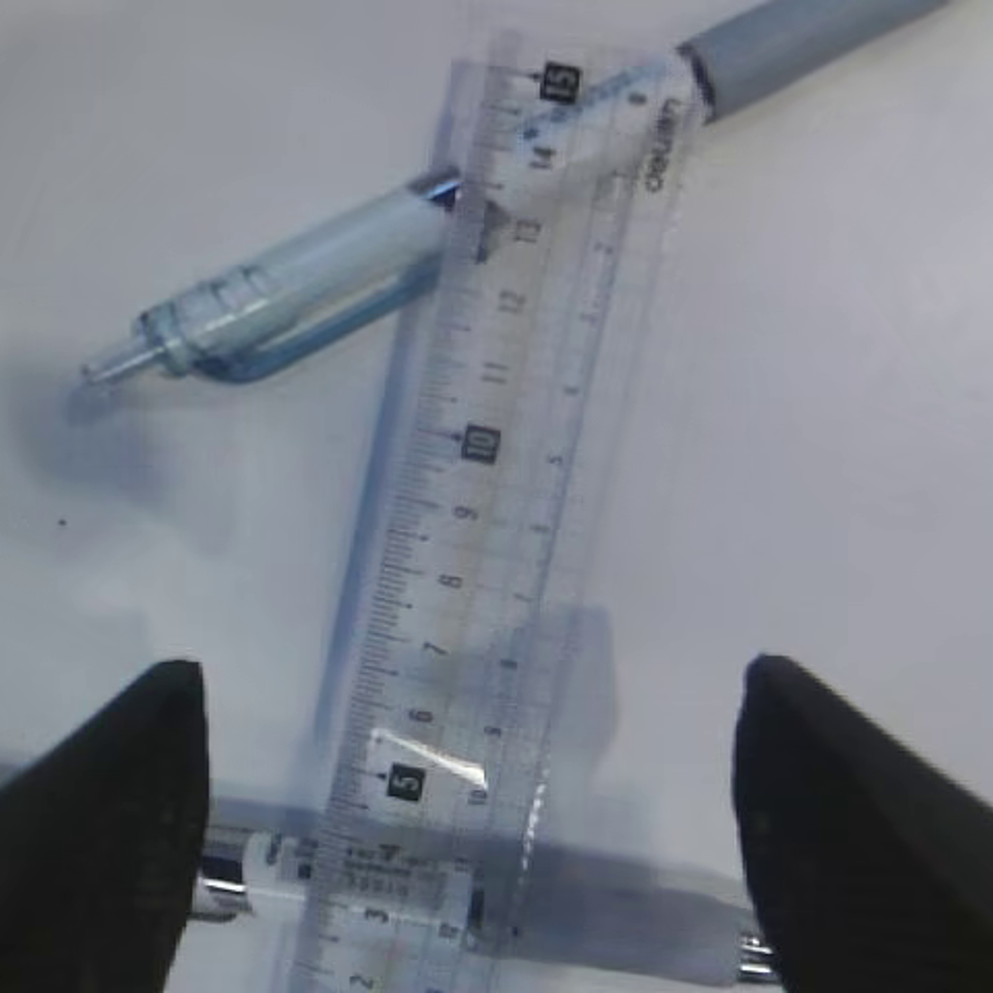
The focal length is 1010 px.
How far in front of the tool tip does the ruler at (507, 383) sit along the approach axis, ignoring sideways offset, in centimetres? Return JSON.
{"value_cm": 3.5}
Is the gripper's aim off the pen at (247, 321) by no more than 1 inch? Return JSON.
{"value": false}
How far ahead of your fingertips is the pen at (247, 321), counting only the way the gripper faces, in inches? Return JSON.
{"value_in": 1.5}
